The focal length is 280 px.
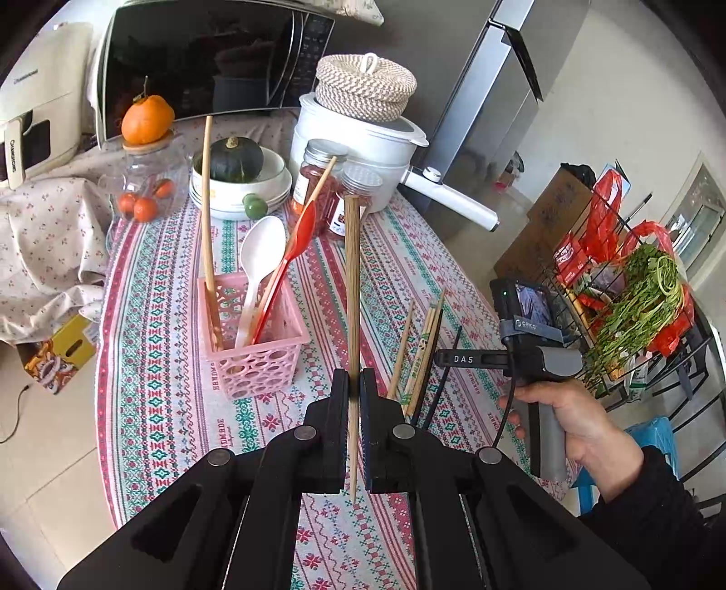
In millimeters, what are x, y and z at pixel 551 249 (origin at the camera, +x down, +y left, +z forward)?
(-222, -767, 872)

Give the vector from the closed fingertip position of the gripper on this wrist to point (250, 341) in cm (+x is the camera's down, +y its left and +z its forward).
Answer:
(-0.4, 9.2, 10.3)

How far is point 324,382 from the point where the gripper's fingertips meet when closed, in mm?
170

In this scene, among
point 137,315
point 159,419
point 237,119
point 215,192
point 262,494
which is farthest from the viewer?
point 237,119

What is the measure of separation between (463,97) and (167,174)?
61.4 centimetres

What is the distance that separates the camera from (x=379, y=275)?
0.43m

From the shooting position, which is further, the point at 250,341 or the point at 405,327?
the point at 405,327

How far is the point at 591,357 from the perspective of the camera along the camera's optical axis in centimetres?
33.2

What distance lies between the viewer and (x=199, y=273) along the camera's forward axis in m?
0.32

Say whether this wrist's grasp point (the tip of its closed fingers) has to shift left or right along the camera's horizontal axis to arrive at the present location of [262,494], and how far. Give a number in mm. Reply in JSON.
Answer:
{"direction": "left", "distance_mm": 21}

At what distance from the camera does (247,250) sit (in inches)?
8.09

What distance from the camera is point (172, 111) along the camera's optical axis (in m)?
0.26

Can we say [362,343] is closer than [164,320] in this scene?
No

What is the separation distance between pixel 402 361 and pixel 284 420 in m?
0.16

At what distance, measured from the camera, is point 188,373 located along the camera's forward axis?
24.3cm

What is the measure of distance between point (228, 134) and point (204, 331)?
52.0 centimetres

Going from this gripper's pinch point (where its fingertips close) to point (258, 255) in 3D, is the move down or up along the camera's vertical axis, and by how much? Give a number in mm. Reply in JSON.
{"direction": "up", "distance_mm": 75}

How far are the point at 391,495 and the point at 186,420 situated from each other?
212 millimetres

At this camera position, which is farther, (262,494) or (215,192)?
(215,192)

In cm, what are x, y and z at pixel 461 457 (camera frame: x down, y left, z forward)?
(4.2, -3.0, 6.5)

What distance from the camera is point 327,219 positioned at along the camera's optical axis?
1.367ft

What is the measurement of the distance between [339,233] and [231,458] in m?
0.39

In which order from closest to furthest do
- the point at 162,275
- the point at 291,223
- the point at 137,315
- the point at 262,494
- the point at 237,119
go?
the point at 262,494
the point at 137,315
the point at 162,275
the point at 291,223
the point at 237,119

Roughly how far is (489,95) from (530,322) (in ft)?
1.75

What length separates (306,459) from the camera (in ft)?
0.22

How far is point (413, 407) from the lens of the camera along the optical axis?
0.966 ft

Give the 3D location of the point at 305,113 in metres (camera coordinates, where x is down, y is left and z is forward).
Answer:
(-0.316, 0.082, 0.371)
